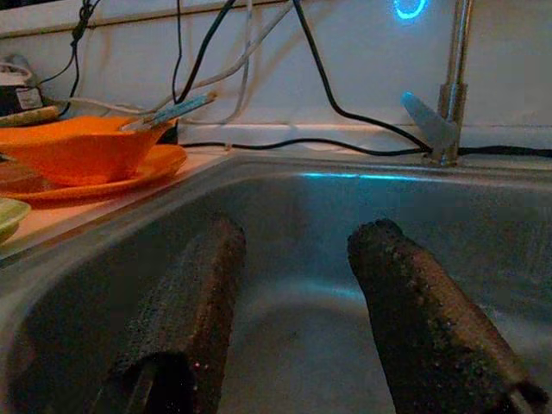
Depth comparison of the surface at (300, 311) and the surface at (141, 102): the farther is the surface at (141, 102).
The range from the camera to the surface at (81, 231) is 27.0 centimeters.
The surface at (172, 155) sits 43.4 centimeters from the camera.
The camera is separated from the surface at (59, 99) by 63.9 centimeters.
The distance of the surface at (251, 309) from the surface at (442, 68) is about 34.1 centimeters.
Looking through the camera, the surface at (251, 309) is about 40.2 centimeters away.
